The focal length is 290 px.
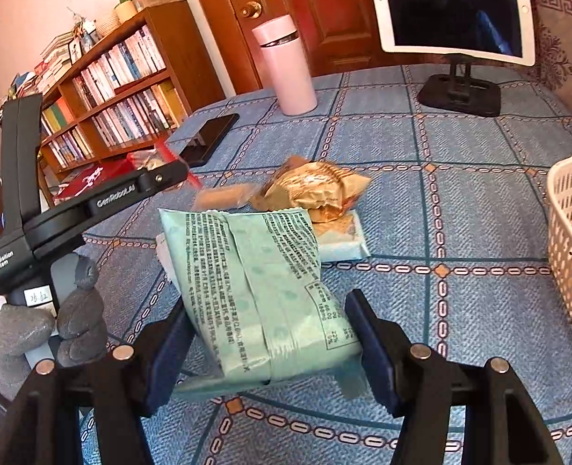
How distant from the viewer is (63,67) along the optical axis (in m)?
0.919

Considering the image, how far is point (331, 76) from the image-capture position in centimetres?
54.2

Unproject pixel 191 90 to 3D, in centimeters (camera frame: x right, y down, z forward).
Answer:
(-34.2, -52.3, 92.5)

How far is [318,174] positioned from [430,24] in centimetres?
30.0

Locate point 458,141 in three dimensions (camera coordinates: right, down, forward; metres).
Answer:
(0.210, -0.107, 0.291)

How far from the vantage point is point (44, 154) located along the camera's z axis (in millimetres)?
1540

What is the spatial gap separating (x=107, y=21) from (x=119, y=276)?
108.7 cm

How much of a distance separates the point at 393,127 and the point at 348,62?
28.24 inches

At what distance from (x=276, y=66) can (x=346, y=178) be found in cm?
27.5

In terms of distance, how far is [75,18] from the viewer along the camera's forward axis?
767 mm

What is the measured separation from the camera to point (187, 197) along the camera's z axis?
1.197ft

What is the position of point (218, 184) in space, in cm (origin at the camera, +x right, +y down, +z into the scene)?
(-8.9, -6.3, 36.5)

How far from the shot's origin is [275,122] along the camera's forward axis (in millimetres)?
446

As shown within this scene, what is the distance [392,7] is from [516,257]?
35.9 centimetres

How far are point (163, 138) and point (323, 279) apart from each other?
1127 mm

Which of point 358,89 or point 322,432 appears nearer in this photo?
point 322,432

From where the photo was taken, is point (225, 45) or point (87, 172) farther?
point (87, 172)

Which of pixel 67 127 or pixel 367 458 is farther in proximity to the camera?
pixel 67 127

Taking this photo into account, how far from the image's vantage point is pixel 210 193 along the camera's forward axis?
12.78 inches

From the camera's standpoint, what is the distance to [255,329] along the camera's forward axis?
9.7cm

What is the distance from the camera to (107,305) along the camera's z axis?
265 mm

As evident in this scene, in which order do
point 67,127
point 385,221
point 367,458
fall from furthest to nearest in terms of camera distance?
point 67,127 → point 385,221 → point 367,458

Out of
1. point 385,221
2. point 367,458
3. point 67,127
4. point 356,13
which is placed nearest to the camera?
point 367,458
